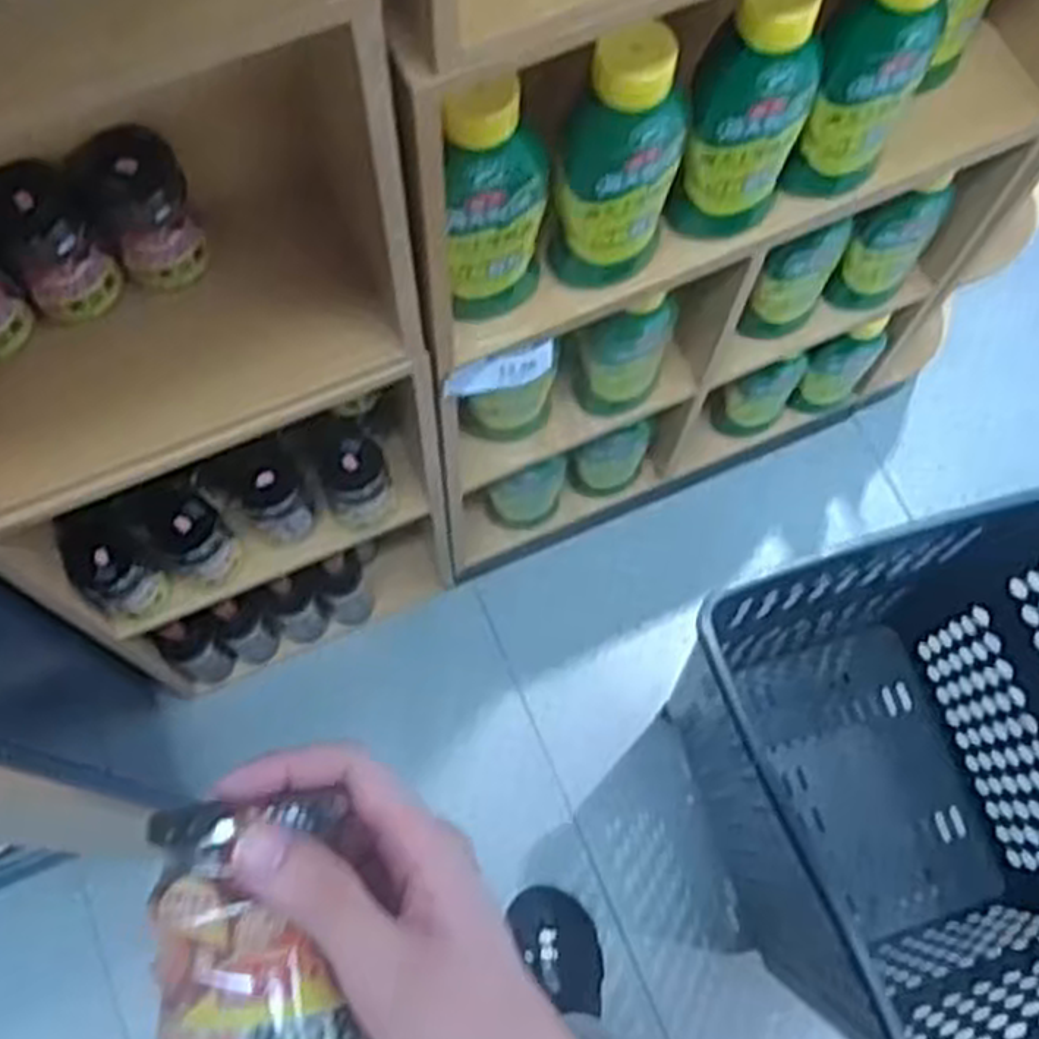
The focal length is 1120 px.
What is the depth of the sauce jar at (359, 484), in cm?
114.3
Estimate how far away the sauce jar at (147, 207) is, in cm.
82.4
